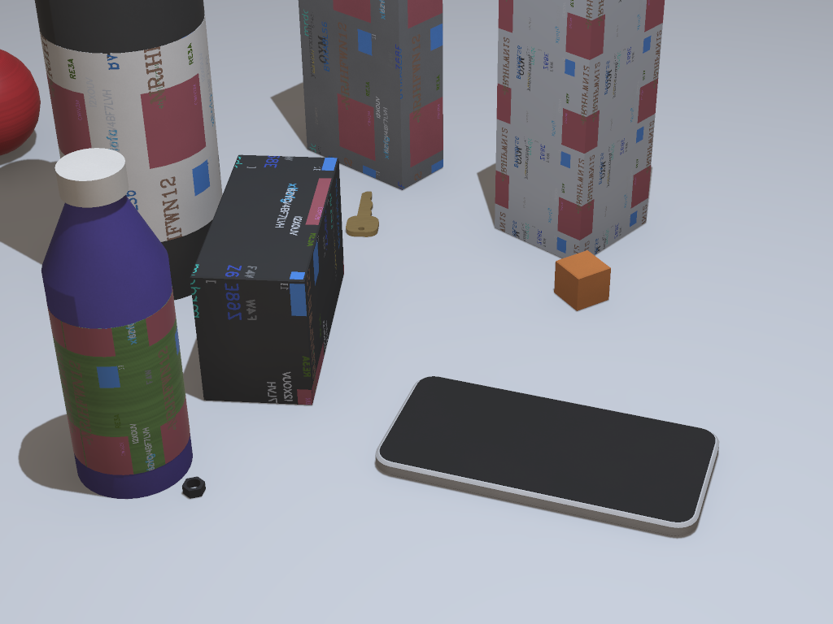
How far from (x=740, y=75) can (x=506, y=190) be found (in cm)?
28.7

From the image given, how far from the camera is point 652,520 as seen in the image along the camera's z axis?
698mm

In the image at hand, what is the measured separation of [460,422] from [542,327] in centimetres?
10.7

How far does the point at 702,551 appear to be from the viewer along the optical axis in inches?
27.20

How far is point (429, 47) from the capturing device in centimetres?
93.7

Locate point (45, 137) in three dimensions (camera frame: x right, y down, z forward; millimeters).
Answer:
(-254, -120, 1039)

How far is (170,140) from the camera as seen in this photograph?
2.678ft

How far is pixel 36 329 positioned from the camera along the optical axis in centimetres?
84.6

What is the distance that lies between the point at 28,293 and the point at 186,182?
0.400ft

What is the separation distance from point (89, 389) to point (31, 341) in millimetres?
160

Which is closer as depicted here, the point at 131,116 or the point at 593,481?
the point at 593,481

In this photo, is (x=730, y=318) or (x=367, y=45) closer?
(x=730, y=318)

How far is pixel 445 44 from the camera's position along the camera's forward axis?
1159 millimetres

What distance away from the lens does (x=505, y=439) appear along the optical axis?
29.41 inches

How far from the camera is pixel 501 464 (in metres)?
0.731

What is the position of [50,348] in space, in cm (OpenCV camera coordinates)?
(-20.1, 2.0, 83.1)
